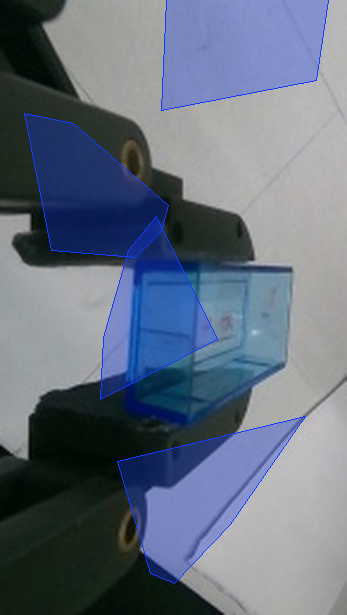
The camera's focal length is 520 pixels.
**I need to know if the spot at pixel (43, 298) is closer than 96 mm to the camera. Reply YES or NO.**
NO.

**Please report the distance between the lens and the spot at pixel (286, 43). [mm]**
207

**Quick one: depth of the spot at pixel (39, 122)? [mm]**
60

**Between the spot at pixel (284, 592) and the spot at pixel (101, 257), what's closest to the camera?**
spot at pixel (101, 257)

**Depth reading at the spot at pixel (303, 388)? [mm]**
253

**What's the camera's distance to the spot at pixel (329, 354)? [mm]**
258

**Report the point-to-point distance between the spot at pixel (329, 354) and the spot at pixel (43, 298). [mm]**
147

